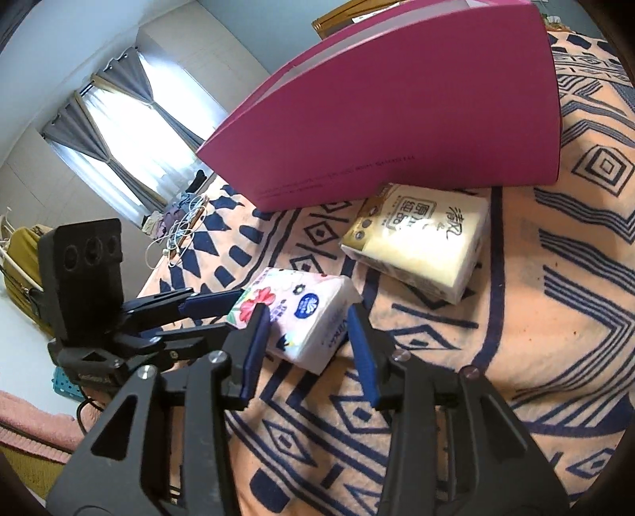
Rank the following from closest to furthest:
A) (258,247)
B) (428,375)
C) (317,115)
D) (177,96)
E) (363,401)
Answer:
(428,375), (363,401), (317,115), (258,247), (177,96)

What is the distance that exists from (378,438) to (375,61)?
176 mm

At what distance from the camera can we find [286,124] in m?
0.145

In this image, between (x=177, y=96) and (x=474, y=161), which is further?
(x=177, y=96)

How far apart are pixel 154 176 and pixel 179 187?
1.052 feet

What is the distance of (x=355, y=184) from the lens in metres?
0.175

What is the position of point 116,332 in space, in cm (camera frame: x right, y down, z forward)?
(-13.0, 5.6, 12.0)

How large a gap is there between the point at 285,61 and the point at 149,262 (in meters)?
2.533

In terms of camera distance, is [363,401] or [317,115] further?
[317,115]

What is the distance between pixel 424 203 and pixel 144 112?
283.1cm

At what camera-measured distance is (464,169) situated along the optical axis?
118 millimetres

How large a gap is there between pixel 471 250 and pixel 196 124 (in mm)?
2828

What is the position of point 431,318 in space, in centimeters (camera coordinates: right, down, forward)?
(6.2, 3.5, 10.7)

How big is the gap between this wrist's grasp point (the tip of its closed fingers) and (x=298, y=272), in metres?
0.028

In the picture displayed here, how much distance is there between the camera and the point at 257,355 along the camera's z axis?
0.085 meters

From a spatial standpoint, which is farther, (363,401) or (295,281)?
(295,281)

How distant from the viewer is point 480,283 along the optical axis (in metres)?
0.098

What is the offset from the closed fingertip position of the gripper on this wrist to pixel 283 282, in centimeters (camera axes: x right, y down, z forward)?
(-1.6, -1.7, 1.6)

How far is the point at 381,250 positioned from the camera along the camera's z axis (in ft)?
0.394

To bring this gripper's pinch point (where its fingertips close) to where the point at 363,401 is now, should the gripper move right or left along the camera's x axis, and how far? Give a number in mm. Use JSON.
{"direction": "right", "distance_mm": 27}

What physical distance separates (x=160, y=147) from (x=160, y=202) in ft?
1.958

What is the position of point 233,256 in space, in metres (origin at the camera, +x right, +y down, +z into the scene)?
(-0.084, 0.008, 0.268)

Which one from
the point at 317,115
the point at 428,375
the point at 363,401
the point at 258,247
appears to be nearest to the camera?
the point at 428,375

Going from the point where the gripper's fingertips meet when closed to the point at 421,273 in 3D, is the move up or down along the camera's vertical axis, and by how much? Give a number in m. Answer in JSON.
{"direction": "up", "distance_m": 0.025}

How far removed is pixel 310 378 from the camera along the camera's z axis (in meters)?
0.128

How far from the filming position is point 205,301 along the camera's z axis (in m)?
0.168

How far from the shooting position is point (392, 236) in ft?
0.390
